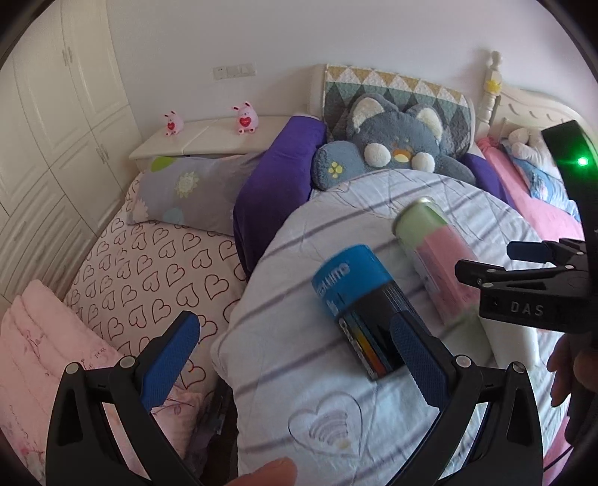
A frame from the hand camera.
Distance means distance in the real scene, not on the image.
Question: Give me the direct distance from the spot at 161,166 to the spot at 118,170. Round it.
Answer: about 77cm

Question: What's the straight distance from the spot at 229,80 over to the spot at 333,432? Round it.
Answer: about 141cm

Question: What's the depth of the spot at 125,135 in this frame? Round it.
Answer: about 123cm

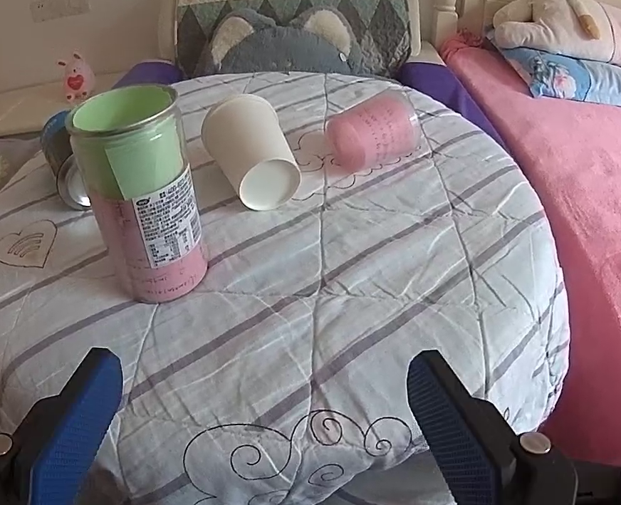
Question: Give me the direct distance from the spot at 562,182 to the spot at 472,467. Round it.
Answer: about 74cm

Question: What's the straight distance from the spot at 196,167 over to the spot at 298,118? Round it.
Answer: about 14cm

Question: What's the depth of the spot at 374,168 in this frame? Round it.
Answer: about 41cm

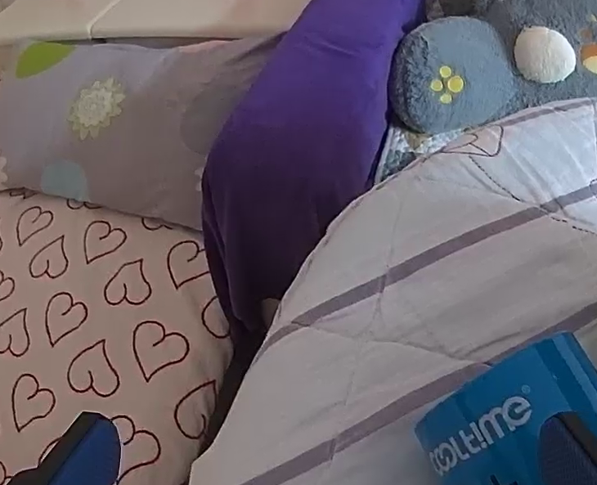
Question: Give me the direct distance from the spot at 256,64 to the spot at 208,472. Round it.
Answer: about 71cm

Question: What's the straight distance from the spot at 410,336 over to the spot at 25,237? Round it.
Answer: about 85cm

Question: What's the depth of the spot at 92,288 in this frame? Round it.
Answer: about 76cm

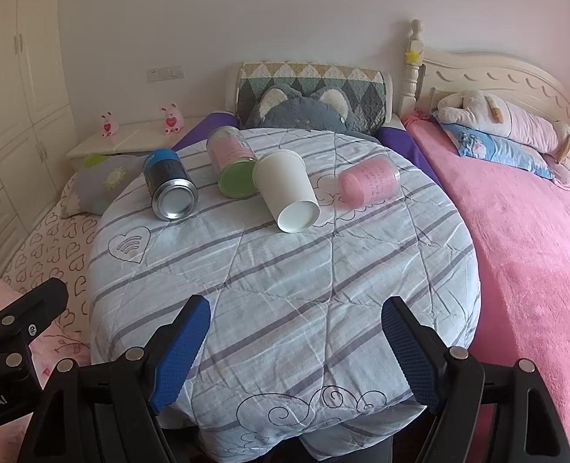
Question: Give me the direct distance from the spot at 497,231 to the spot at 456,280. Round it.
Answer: about 47cm

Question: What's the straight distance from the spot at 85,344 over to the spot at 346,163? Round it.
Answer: about 73cm

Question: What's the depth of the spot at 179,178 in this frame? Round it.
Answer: about 32cm

